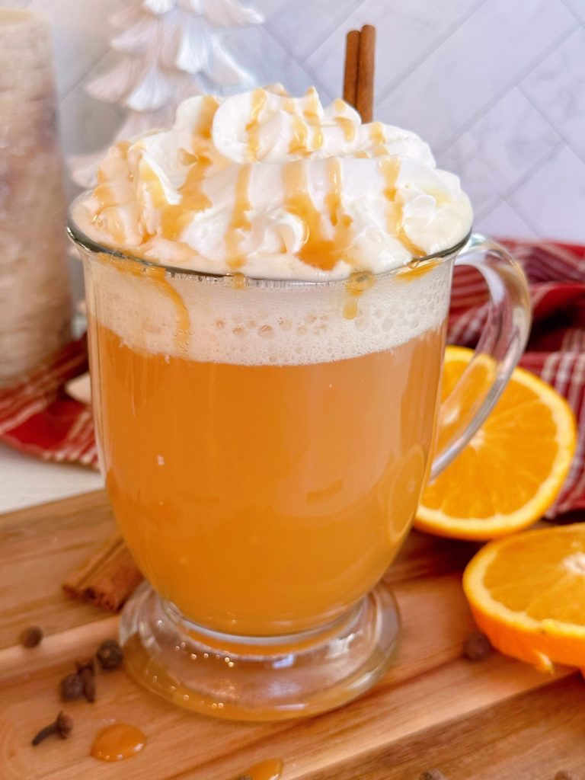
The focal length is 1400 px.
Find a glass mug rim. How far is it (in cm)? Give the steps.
Pixel: (251, 281)
Edges: (70, 237), (451, 256)
Span in pixels = √((451 - 70)² + (256 - 237)²) = 381 px
Real span ≈ 8.6 cm
Depth = focal length · real span / span in pixels = 1400 · 8.6 / 381 = 31.6 cm
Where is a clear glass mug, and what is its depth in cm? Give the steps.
Pixel: (275, 461)
Edges: (201, 711), (330, 282)
Span in pixels = √((330 - 201)² + (711 - 282)²) = 448 px
Real span ≈ 11.0 cm
Depth = focal length · real span / span in pixels = 1400 · 11.0 / 448 = 34.4 cm
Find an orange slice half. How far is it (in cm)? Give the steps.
Pixel: (502, 461)
Edges: (458, 538), (546, 383)
Span in pixels = √((546 - 458)² + (538 - 383)²) = 178 px
Real span ≈ 5.5 cm
Depth = focal length · real span / span in pixels = 1400 · 5.5 / 178 = 43.3 cm
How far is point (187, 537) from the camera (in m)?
0.350
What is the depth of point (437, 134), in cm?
59.1
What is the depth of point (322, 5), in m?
0.559
